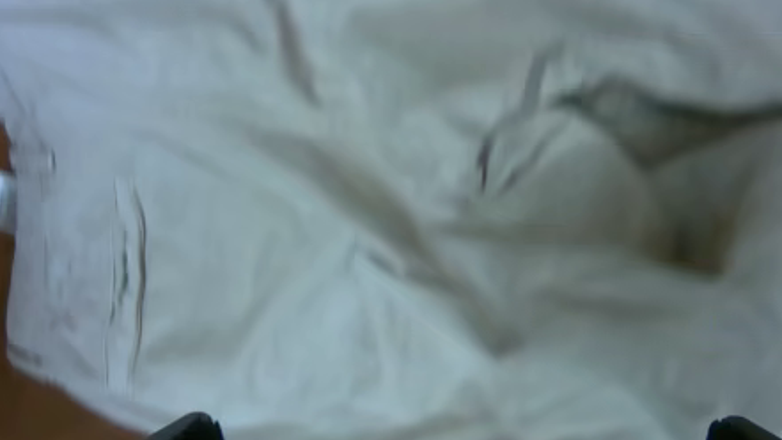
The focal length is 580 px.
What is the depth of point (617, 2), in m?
0.26
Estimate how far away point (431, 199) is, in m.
0.30
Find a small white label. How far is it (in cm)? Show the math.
Location: (4, 196)
Opposite edges: (2, 231), (5, 172)
Apparent size = sqrt((5 - 2)^2 + (231 - 172)^2) = 59 px
True size ≈ 4.2 cm
Depth = focal length * true size / apparent size = 580 * 4.2 / 59 = 41.3 cm
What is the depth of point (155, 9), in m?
0.33
